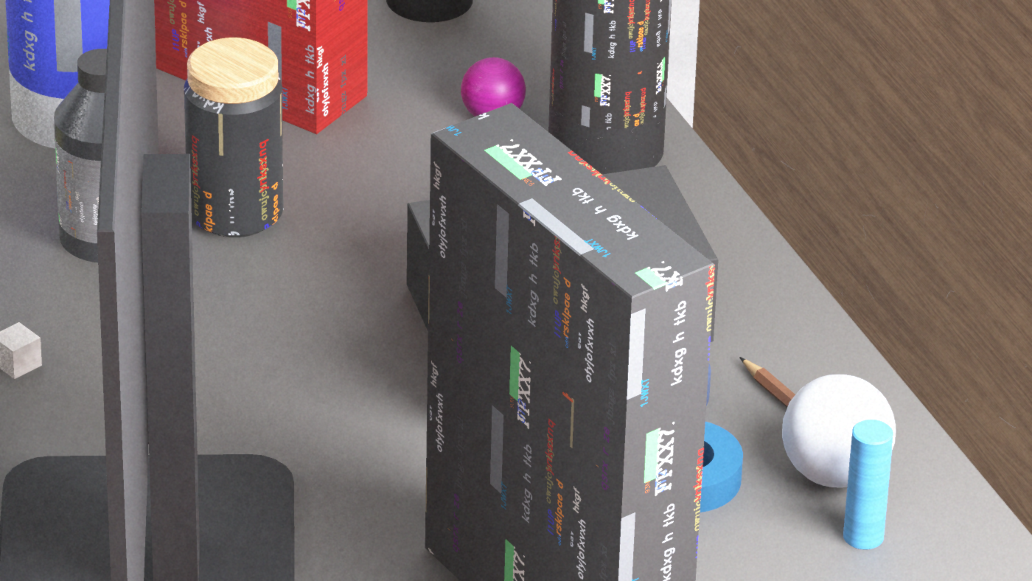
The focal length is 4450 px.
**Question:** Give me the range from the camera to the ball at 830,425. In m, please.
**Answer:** Around 2.59 metres.

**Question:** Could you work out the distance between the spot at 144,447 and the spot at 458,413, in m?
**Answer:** Around 0.18 metres.

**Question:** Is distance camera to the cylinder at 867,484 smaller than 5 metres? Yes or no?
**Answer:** Yes.

